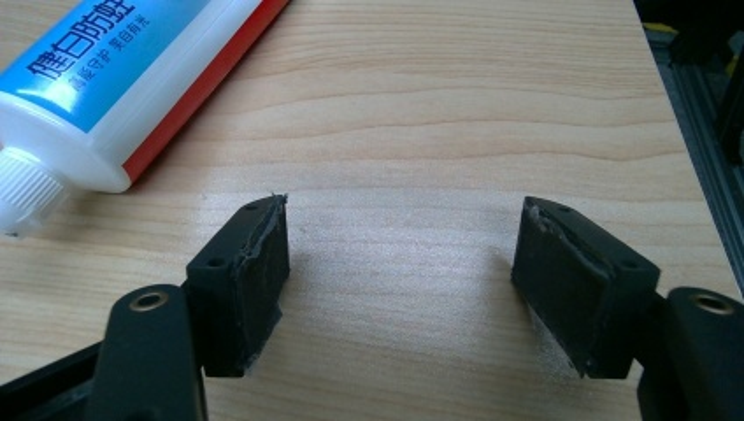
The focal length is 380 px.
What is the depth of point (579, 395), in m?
0.09
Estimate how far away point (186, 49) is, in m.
0.12
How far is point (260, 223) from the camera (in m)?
0.08
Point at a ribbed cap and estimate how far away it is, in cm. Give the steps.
Location: (32, 192)
Edges: (34, 158), (34, 228)
Size in the image = 228 - 158 = 70 px
Physical size ≈ 1.9 cm
Depth = focal length × physical size / size in the image = 380 × 1.9 / 70 = 10.3 cm
